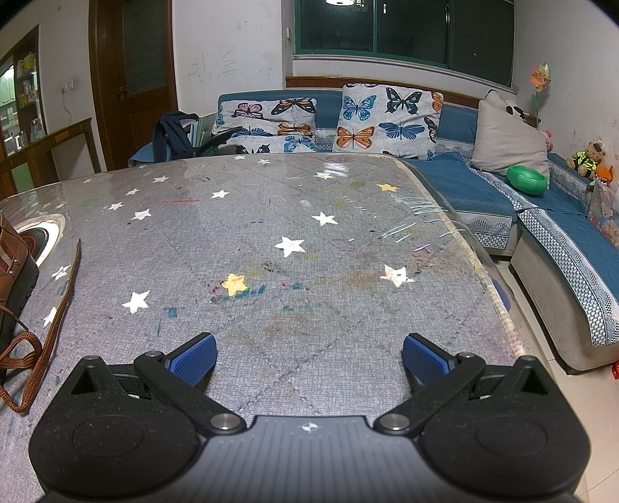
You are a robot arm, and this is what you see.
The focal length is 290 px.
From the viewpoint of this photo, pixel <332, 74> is 1.913 m away.
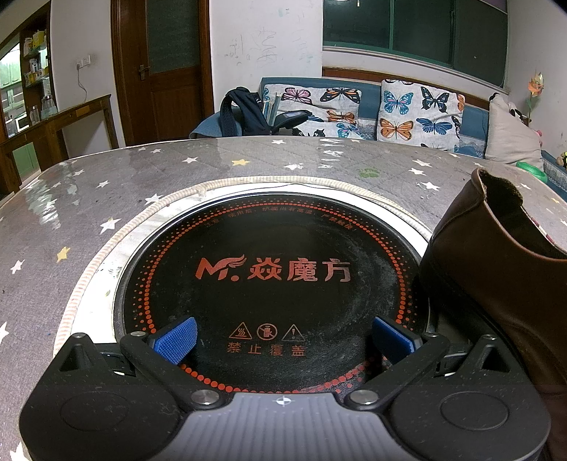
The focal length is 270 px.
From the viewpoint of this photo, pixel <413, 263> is 0.193 m away.
